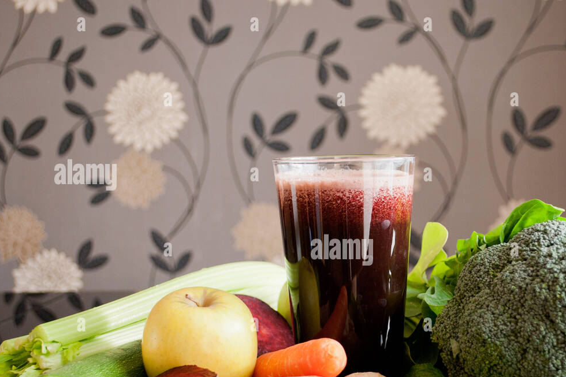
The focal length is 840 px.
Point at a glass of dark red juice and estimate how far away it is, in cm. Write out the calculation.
Pixel: (348, 252)
Opposite edges: (337, 157), (364, 369)
Span in pixels = √((364 - 337)² + (369 - 157)²) = 214 px
True span ≈ 14.4 cm
Depth = focal length × true span / span in pixels = 840 × 14.4 / 214 = 56.5 cm
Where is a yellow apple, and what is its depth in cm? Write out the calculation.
Pixel: (201, 335)
Opposite edges: (144, 326), (256, 344)
Span in pixels = √((256 - 144)² + (344 - 326)²) = 113 px
True span ≈ 7.2 cm
Depth = focal length × true span / span in pixels = 840 × 7.2 / 113 = 53.5 cm
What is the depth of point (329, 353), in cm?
52.8
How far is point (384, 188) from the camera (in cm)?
55.4
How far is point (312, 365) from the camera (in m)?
0.530
